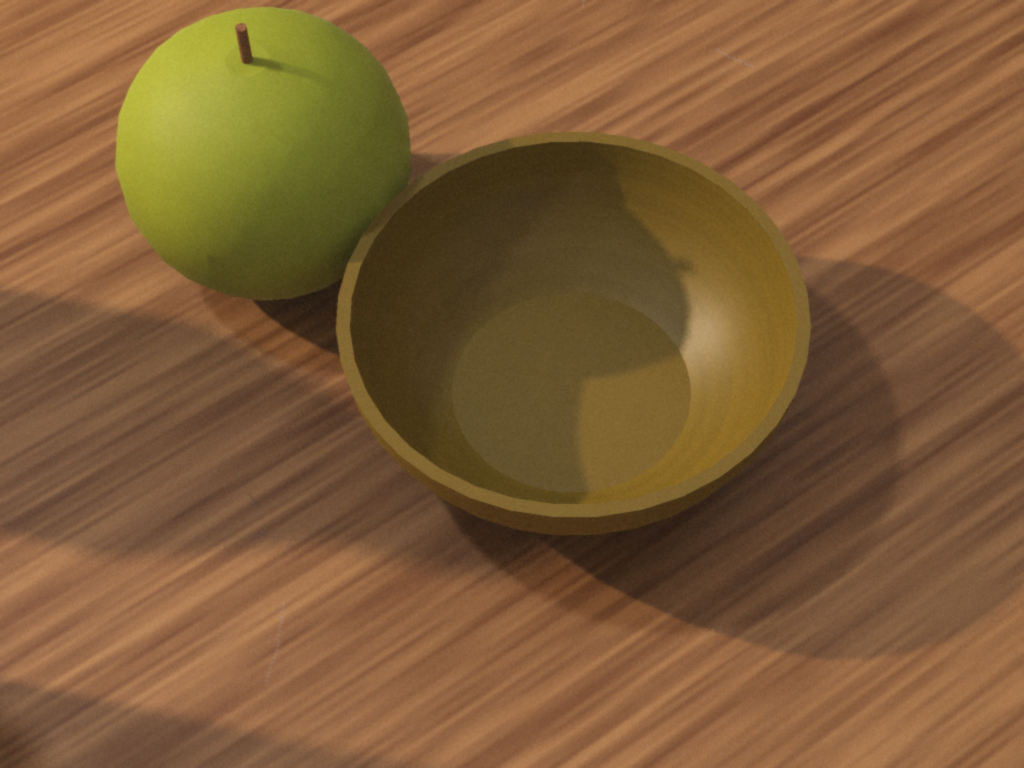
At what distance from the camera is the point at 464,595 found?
41.6 cm

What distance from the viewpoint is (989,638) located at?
40.8cm

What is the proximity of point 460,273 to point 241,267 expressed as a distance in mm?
54

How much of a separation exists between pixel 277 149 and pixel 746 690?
15.3cm

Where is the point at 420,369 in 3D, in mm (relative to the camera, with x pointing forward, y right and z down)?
(439, -21, -3)

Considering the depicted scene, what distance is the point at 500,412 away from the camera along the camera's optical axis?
0.437 meters

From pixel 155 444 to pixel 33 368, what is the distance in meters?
0.038

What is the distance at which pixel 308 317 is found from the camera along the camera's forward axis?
1.503 ft

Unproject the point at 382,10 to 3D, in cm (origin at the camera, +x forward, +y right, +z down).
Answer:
(51.4, -3.5, -10.0)

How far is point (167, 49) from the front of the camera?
429 mm

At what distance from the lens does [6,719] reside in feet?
1.318

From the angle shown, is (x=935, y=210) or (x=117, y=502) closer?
(x=117, y=502)

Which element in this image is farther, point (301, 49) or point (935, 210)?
point (935, 210)

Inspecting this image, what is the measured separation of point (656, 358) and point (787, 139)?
3.11 inches

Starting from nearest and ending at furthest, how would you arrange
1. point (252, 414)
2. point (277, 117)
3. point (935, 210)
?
point (277, 117) < point (252, 414) < point (935, 210)

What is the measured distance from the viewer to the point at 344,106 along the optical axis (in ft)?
1.378

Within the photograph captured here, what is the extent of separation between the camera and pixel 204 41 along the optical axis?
425mm

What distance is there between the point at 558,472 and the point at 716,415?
3.8 centimetres

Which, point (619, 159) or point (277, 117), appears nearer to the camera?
point (277, 117)

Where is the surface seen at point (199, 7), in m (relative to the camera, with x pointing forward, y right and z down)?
(0.516, -0.084, -0.102)

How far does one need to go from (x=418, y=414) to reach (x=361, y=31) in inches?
5.12

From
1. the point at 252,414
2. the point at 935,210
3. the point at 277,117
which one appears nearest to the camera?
the point at 277,117

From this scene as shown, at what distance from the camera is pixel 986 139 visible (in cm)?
48.5
